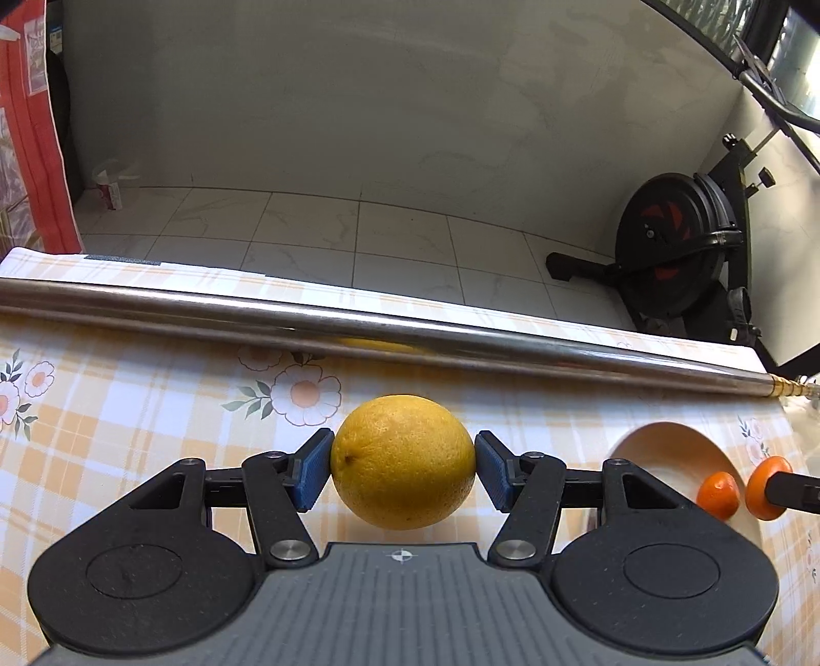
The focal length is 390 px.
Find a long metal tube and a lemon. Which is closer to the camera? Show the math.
Long metal tube: pixel (132, 308), depth ≈ 18.6 cm
Lemon: pixel (403, 459), depth ≈ 11.8 cm
Comparison: 11.8 < 18.6
Answer: lemon
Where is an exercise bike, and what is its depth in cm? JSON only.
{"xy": [684, 227], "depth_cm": 85.3}
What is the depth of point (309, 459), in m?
0.109
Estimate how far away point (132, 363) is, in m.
0.185
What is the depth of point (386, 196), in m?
1.196
